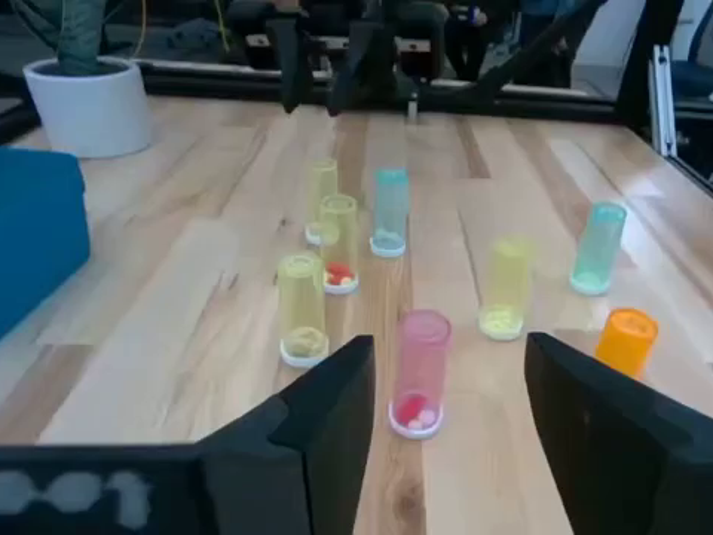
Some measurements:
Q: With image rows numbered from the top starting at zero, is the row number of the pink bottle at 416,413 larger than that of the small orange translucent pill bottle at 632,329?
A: yes
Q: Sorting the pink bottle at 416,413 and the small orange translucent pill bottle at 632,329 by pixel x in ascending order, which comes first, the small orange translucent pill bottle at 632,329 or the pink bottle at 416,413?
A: the pink bottle
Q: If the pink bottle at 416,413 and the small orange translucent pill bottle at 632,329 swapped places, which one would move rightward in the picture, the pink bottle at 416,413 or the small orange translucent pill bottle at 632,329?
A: the pink bottle
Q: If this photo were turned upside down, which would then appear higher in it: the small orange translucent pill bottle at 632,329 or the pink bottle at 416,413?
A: the pink bottle
